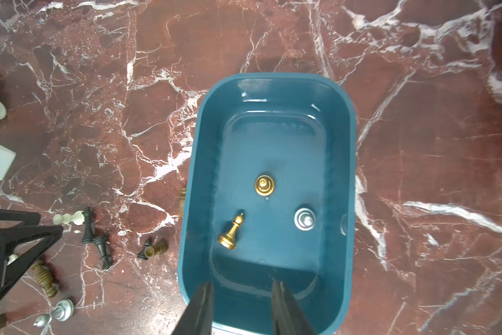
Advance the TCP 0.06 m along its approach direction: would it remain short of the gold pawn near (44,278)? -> Yes
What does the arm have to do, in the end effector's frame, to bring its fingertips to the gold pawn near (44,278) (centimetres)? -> Left: 27.6 cm, down: 17.3 cm, forward: 14.2 cm
